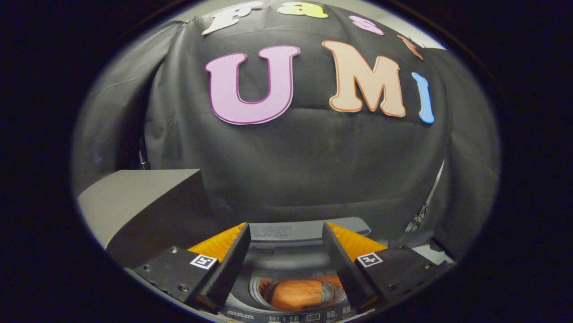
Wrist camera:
distance camera the surface at (376, 97) Approximately 0.363m
For the log: distance between the surface at (376, 97) and the surface at (310, 145)? Approximately 0.296m
How much further away from here is the surface at (173, 213) than the surface at (349, 266)? Approximately 0.096m
